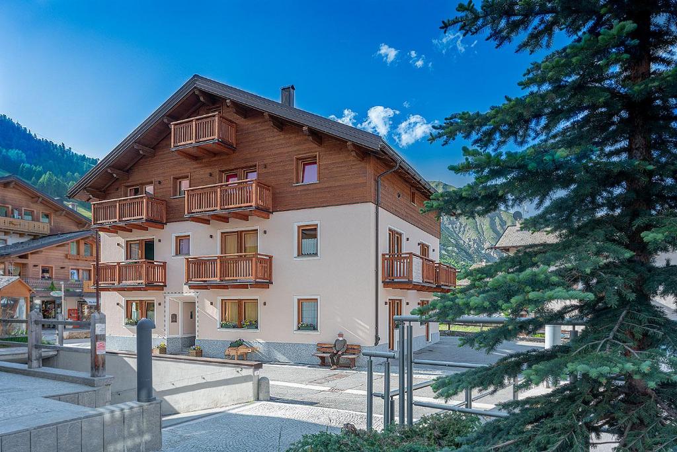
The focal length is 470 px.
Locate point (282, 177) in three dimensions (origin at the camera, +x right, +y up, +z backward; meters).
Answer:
(-2.20, 1.90, -18.48)

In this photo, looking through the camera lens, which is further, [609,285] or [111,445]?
[111,445]

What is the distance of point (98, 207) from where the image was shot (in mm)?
21578

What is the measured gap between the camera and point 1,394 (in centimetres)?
715

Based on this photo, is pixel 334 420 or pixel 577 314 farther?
pixel 334 420

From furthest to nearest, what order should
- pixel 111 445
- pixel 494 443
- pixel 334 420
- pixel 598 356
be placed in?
pixel 334 420 > pixel 111 445 > pixel 494 443 > pixel 598 356

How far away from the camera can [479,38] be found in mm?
3771

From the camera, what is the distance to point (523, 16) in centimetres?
357

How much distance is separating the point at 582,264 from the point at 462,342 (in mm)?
887

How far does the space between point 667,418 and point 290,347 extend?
15.7 metres

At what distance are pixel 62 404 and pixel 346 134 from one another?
40.8 ft

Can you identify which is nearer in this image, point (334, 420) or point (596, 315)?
point (596, 315)

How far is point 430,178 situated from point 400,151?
88.7 inches

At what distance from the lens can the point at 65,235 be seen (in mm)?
44469

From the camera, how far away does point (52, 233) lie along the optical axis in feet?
156

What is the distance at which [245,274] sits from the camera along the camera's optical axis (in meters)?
17.6

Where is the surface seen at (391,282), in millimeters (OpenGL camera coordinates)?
(1930, -2038, -16984)

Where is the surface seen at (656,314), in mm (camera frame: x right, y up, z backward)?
(1867, -516, -2748)

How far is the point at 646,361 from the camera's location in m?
2.28

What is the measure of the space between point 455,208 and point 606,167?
950 mm

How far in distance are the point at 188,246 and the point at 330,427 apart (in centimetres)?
1510

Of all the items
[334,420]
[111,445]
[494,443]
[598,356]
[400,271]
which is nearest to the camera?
[598,356]

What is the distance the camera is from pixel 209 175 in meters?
20.1
